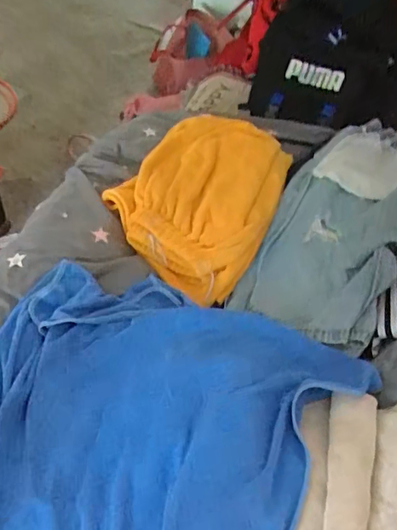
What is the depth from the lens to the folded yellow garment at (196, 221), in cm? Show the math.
Edges: (146, 262), (277, 139)
Actual size across the view ≈ 32.6 cm
Size in pixels = √((277 - 146)² + (262 - 139)²) = 180 px
Focal length ≈ 490 px
Distance from the camera = focal length · actual size / size in pixels = 490 · 32.6 / 180 = 88.7 cm
